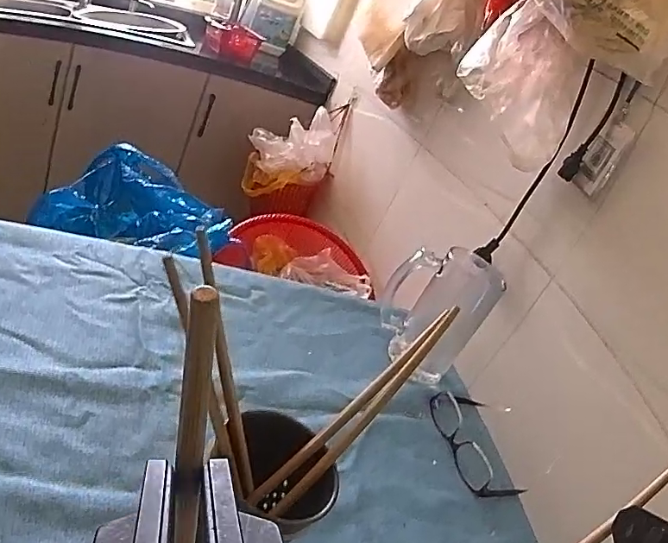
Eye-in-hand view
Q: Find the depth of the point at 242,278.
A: Roughly 623 mm from the viewpoint.
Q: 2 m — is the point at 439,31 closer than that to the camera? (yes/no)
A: Yes
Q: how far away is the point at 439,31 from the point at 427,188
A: Close to 306 mm.
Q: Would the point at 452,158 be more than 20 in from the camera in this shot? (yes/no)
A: Yes
